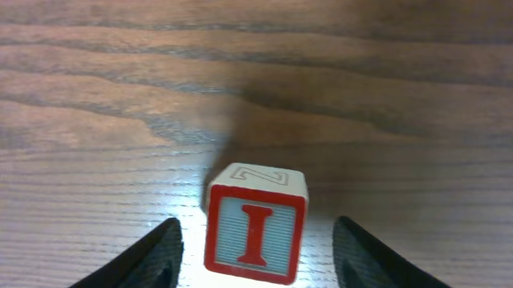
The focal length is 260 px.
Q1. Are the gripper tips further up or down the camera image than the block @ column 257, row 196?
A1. Down.

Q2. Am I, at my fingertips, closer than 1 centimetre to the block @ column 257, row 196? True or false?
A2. False.

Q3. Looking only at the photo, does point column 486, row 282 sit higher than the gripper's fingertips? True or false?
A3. False.

